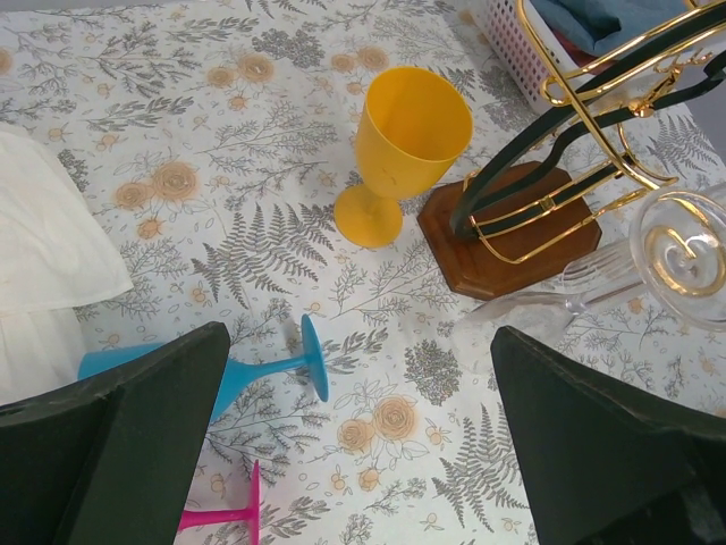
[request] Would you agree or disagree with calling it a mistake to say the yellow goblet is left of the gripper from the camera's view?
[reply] Agree.
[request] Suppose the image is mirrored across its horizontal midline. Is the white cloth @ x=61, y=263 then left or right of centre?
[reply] Left.
